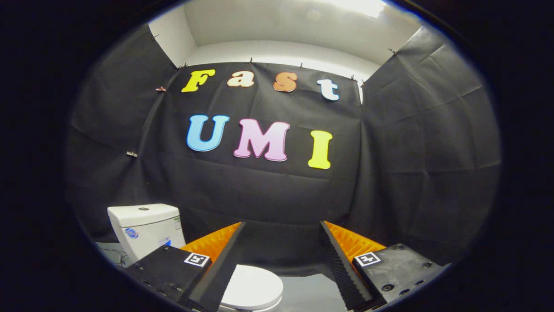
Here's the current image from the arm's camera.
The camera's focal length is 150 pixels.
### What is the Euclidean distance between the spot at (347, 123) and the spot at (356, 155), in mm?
297

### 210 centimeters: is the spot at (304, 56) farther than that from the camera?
no

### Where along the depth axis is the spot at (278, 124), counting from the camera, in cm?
102.9

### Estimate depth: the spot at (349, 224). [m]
0.898

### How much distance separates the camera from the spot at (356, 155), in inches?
39.9

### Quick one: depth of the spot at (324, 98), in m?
1.086

